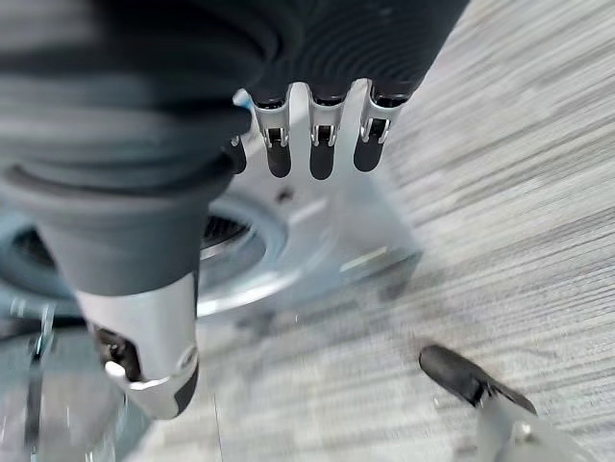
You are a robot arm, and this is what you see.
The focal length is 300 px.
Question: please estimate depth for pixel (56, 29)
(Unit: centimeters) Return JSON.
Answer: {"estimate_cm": 3.6}

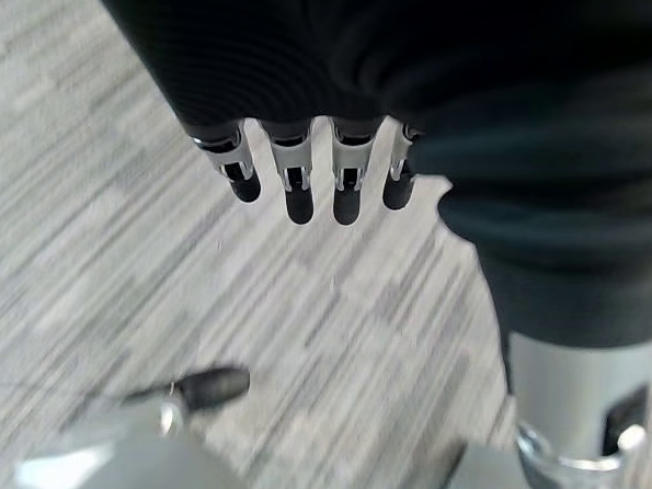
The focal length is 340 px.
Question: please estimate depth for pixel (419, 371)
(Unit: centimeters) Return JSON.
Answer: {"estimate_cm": 62.6}

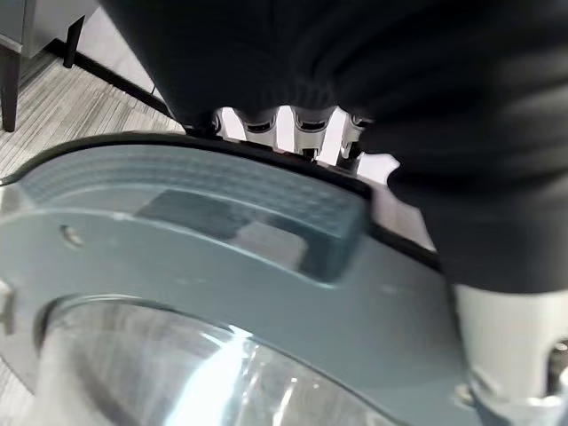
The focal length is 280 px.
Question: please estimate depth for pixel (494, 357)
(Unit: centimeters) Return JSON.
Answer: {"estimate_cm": 7.1}

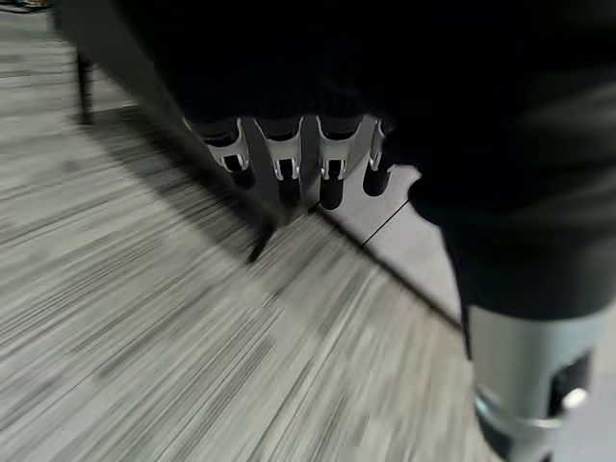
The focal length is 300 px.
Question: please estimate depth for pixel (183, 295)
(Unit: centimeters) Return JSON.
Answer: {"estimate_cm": 65.7}

